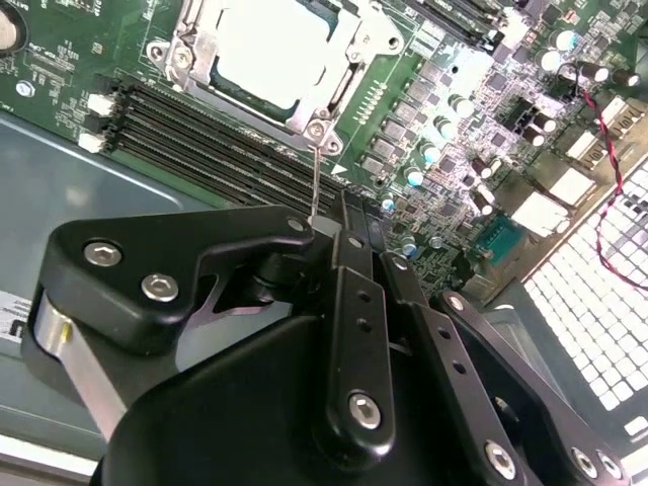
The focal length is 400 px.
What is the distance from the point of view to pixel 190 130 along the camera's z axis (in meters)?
0.20

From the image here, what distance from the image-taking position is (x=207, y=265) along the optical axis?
8.7 cm

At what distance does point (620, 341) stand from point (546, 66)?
0.398ft

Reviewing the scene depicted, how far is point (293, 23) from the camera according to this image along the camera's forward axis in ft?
0.56

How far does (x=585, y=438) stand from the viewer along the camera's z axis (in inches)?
3.28

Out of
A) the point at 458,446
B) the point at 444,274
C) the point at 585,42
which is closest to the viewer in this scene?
the point at 458,446

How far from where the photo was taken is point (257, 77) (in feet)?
0.60

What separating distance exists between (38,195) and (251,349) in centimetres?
15.2

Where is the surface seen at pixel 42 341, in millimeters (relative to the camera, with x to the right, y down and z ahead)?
(-53, 19, 75)

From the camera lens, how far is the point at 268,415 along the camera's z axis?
63 millimetres

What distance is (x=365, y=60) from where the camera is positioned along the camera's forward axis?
7.17 inches

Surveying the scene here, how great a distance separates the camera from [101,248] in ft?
0.24

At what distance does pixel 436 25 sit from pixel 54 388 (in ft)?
0.63

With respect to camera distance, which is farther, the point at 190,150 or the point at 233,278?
the point at 190,150

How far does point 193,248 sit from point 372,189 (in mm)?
150

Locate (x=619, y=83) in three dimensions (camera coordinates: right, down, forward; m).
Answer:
(0.138, -0.073, 0.184)

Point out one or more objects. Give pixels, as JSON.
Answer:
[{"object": "thin wire socket lever", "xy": [316, 172]}]

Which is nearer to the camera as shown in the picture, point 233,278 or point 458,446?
point 458,446
